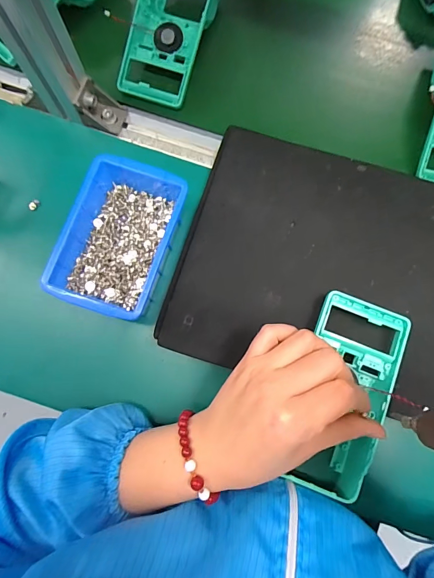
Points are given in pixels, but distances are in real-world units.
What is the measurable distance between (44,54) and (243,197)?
0.720 feet

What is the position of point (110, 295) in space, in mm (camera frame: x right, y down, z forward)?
(-106, 6, 336)

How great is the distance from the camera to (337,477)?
12.89 inches

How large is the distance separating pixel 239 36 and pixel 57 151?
26.8cm

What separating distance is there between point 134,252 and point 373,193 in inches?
10.29

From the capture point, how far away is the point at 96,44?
1.422ft

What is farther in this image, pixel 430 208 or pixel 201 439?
pixel 430 208

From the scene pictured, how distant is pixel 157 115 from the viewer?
1.329 feet

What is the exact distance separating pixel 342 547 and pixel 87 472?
0.651 feet

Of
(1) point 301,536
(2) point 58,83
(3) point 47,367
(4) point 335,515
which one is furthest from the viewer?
(3) point 47,367

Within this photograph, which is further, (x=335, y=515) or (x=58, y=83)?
(x=58, y=83)

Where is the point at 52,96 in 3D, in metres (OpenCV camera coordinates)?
(-0.174, -0.205, 0.355)

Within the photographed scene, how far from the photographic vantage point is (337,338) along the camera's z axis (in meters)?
0.310

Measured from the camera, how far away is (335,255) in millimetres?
340

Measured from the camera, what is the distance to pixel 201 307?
1.075 ft

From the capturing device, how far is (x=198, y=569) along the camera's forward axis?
21.4 centimetres

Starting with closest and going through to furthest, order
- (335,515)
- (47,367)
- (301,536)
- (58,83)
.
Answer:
(301,536) → (335,515) → (58,83) → (47,367)

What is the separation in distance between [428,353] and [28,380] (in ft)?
1.323

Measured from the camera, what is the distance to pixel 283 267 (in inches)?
13.34

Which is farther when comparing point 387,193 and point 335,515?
point 387,193

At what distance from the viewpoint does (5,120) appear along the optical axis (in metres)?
0.396

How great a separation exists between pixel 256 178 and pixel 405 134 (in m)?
0.215

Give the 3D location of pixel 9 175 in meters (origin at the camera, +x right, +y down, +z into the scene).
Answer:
(-0.244, -0.134, 0.395)
